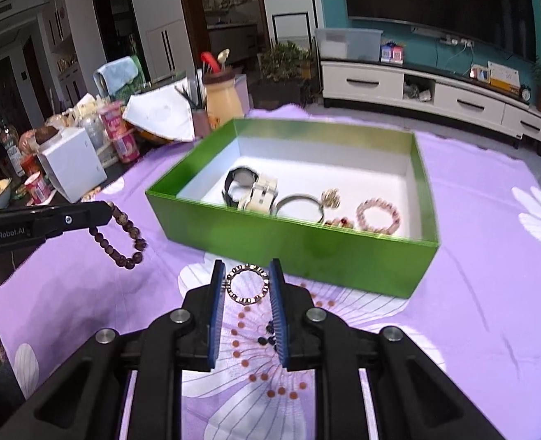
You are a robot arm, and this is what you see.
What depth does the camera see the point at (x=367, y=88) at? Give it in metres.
1.527 m from the camera.
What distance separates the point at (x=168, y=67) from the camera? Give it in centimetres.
Roughly 238.0 cm.
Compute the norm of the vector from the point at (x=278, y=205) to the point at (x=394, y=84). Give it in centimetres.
Just about 166.7 cm.
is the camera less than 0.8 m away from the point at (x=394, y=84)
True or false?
False.
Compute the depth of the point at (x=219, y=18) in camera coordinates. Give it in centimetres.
298.1 cm.
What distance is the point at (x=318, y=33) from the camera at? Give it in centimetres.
About 140.0 cm.
